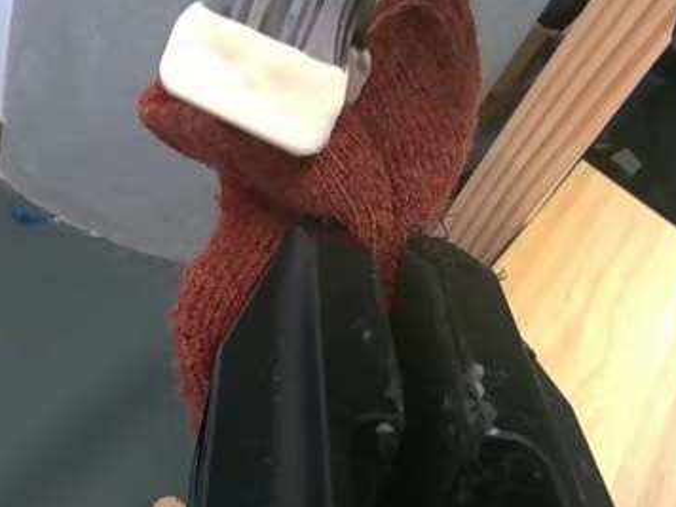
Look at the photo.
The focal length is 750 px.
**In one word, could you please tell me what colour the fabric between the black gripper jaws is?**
Red

**As seen in the photo, which lies farther from the camera: the spot at (x=183, y=139) or the spot at (x=580, y=133)?**
the spot at (x=580, y=133)

**So how far away from us is the spot seen at (x=257, y=78) in this picture?**
I'd estimate 78 millimeters.

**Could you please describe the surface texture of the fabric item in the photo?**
It has a ribbed, knitted texture with fine lines running along it.

**Along the viewing direction, how far away is the rust-red sock seen at (x=327, y=196)?**
Maybe 83 millimeters.

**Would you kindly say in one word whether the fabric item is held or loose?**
Held

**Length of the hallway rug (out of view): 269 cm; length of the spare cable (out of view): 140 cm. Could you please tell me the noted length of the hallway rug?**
269 cm

**Where along the depth axis is the spot at (x=314, y=76), counting from the camera?**
Around 79 millimeters.

